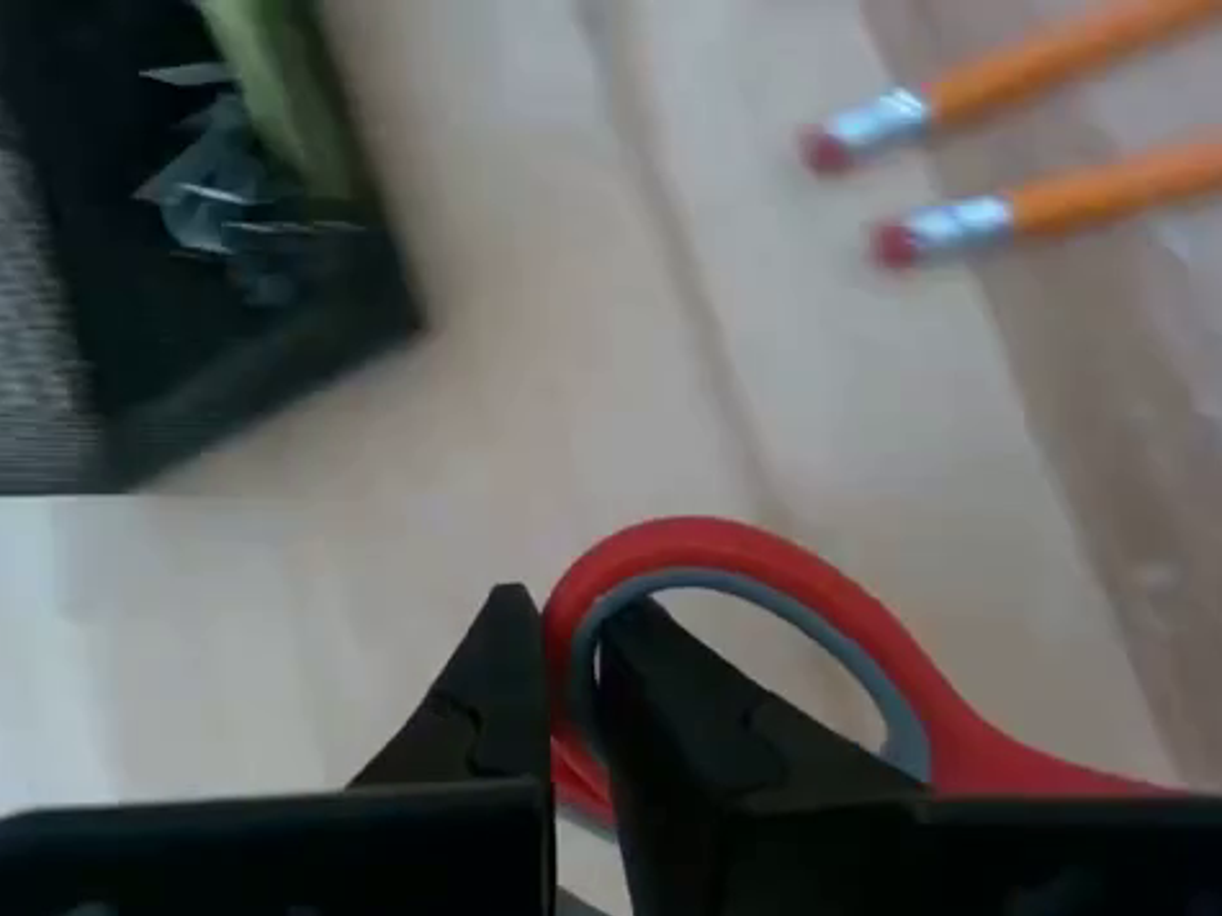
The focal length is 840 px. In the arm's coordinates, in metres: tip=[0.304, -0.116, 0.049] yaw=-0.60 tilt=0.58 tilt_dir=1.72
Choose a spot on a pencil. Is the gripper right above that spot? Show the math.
Pencil: pixel (1086, 196)
Spot straight below the gripper: (677, 584)
Error right in the picture ≈ 0.071 m
Error up in the picture ≈ 0.066 m
Picture right, in the arm's axes = (cos(yaw), sin(yaw)) = (cos(-0.60), sin(-0.60)) = (0.825, -0.565)
Picture up, in the arm's axes = (-sin(yaw), cos(yaw)) = (0.565, 0.825)
Move = error right · picture right + error up · picture up = 0.071 · (0.825, -0.565) + 0.066 · (0.565, 0.825) = (0.096, 0.014) m
New position = tip + move = (0.304, -0.116) + (0.096, 0.014) = (0.400, -0.102) m
Length of the move = √(0.096² + 0.014²) = 0.097 m
Lined up (within 0.02 m)? 0.097 ≥ 0.02, so no
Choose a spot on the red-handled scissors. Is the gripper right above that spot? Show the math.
Red-handled scissors: pixel (721, 554)
Spot straight below the gripper: (677, 584)
Error right in the picture ≈ 0.018 m
Error up in the picture ≈ 0.009 m
Picture right, in the arm's axes = (cos(yaw), sin(yaw)) = (cos(-0.60), sin(-0.60)) = (0.825, -0.565)
Picture up, in the arm's axes = (-sin(yaw), cos(yaw)) = (0.565, 0.825)
Move = error right · picture right + error up · picture up = 0.018 · (0.825, -0.565) + 0.009 · (0.565, 0.825) = (0.020, -0.003) m
New position = tip + move = (0.304, -0.116) + (0.020, -0.003) = (0.324, -0.119) m
Length of the move = √(0.020² + (-0.003)²) = 0.02022 m
Lined up (within 0.02 m)? 0.02022 ≥ 0.02, so no
